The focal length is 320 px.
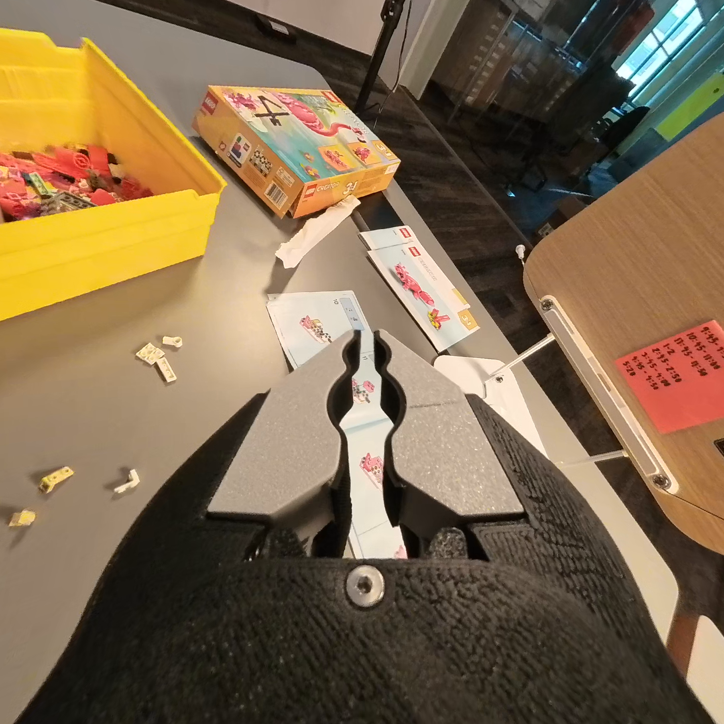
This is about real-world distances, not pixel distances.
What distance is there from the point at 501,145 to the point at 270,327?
4284 mm

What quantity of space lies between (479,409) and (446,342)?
0.421m

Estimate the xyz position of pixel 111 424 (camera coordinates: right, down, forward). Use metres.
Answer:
(-0.207, 0.052, 0.273)

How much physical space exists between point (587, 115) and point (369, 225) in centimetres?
361.5

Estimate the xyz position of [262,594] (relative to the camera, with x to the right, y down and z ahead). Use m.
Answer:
(-0.015, 0.035, 0.050)

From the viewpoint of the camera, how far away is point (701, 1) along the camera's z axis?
365.6 cm

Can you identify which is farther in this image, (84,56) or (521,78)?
(521,78)

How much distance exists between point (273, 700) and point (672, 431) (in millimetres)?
387

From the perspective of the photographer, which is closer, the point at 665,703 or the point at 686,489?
the point at 665,703

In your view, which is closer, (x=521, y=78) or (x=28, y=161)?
(x=28, y=161)

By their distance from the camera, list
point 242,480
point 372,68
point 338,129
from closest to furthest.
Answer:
point 242,480
point 338,129
point 372,68

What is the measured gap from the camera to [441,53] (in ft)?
9.275

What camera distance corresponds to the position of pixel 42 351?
27.8cm

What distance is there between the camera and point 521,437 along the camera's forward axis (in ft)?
0.265

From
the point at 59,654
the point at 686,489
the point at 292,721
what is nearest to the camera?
the point at 292,721

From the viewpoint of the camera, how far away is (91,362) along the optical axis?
28.9cm

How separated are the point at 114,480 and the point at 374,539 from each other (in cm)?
22.9

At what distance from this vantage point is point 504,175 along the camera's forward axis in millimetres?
3141

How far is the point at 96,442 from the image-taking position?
0.865ft

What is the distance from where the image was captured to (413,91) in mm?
3098

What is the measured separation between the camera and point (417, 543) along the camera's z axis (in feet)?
1.082

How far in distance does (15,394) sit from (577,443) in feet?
2.256

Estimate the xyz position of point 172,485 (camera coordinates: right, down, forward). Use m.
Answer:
(-0.041, 0.027, 0.071)
